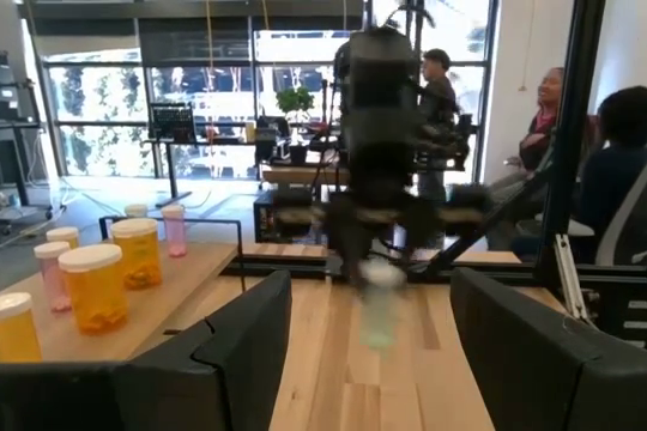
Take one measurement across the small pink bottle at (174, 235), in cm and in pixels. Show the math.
Real span ≈ 6.5 cm
Edges: (172, 206), (176, 256)
Span in pixels = √((176 - 172)² + (256 - 206)²) = 50 px
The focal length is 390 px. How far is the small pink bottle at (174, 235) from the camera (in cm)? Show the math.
Depth = focal length × real span / span in pixels = 390 × 6.5 / 50 = 50.7 cm
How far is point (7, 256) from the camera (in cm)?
302.8
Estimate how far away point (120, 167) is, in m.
4.432
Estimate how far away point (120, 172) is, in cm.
444.0
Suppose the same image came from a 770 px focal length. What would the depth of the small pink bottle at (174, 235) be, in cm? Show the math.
Depth = focal length × real span / span in pixels = 770 × 6.5 / 50 = 100.1 cm
